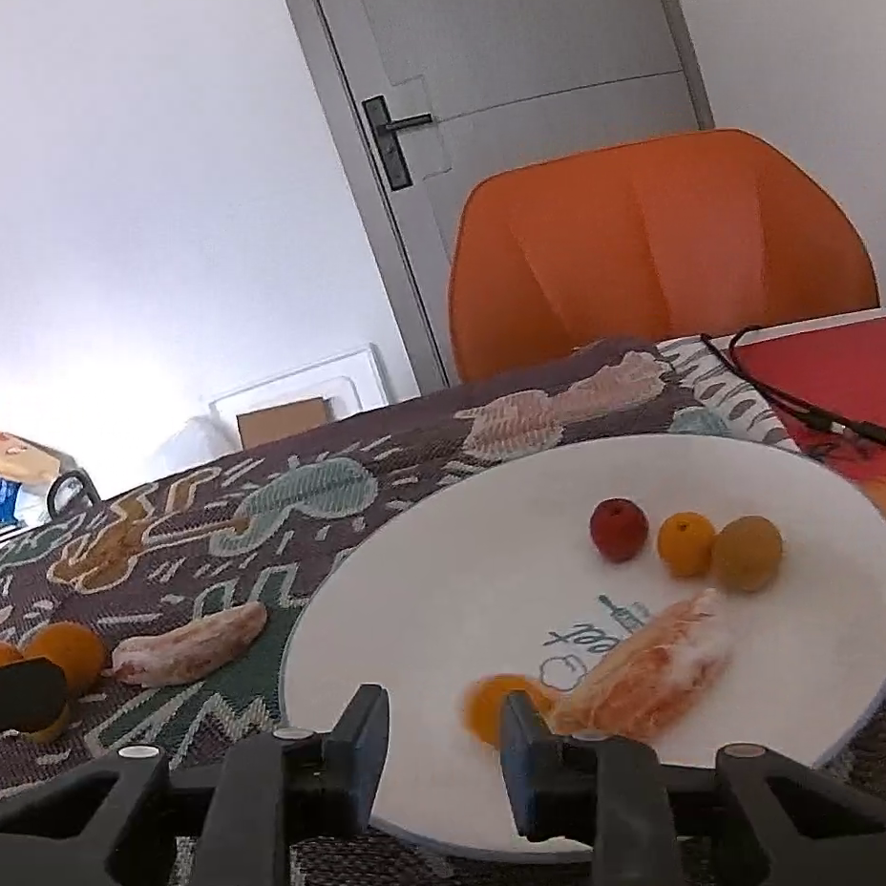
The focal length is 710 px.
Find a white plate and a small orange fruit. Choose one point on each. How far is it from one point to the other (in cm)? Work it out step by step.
White plate: at (484, 580), depth ≈ 28.6 cm
Small orange fruit: at (685, 541), depth ≈ 24.9 cm
Gap across the image ≈ 7.3 cm
Depth gap = 28.6 − 24.9 = 3.7 cm
Distance = √(gap across the image² + depth gap²) = √(7.3² + 3.7²) = 8.2 cm
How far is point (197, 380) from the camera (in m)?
1.771
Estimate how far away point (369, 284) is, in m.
1.649
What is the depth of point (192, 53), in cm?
136.0
